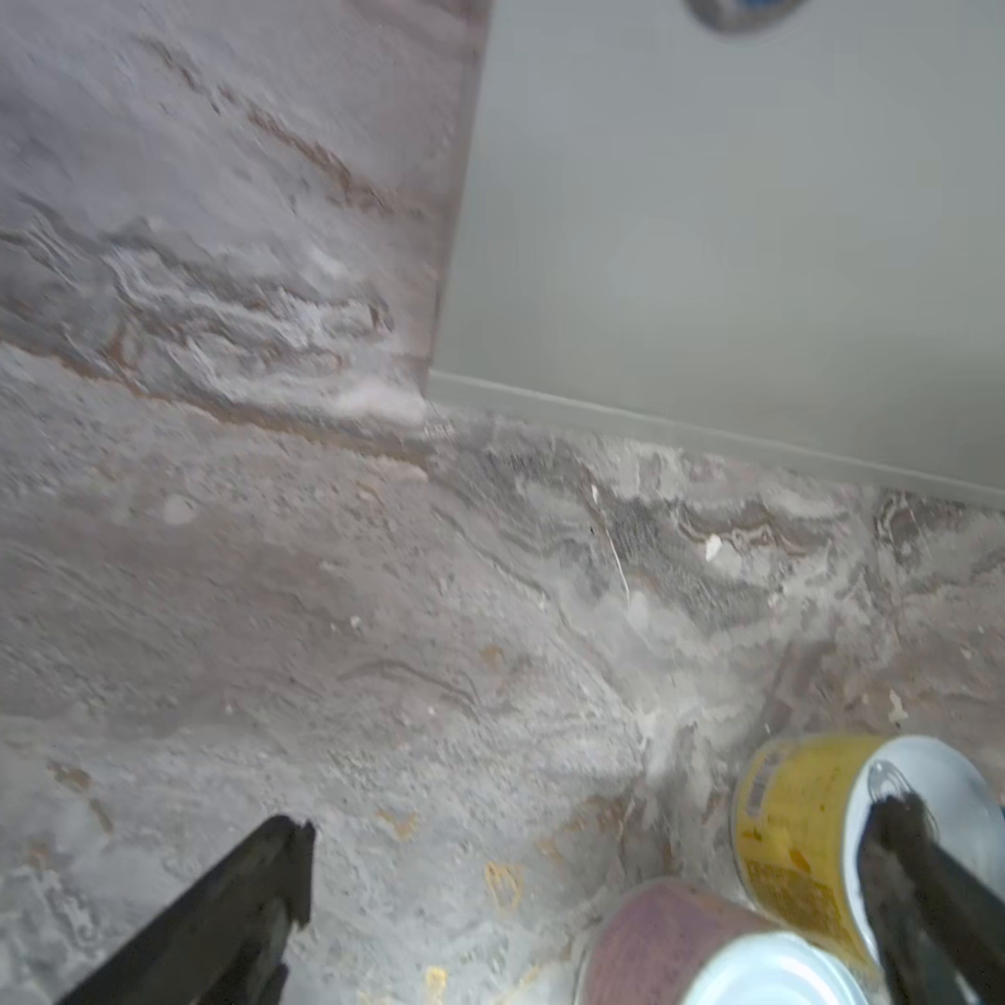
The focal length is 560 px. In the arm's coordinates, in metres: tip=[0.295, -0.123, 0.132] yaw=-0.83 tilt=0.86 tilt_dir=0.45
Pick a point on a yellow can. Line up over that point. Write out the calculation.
Yellow can: at (814, 783)
Spot straight below the gripper: (464, 789)
Gap right in the picture ~ 0.117 m
Gap up in the picture ~ 0.000 m
Picture right, in the arm's axes = (cos(yaw), sin(yaw)) = (cos(-0.83), sin(-0.83)) = (0.675, -0.738)
Picture up, in the arm's axes = (-sin(yaw), cos(yaw)) = (0.738, 0.675)
Move = gap right * picture right + gap up * picture up = 0.117 * (0.675, -0.738) + 0.000 * (0.738, 0.675) = (0.079, -0.086) m
New position = tip + move = (0.295, -0.123) + (0.079, -0.086) = (0.374, -0.209) m
Length of the move = sqrt(0.079**2 + (-0.086)**2) = 0.117 m
Already lined up (within 0.02 m)? 0.117 >= 0.02, so no
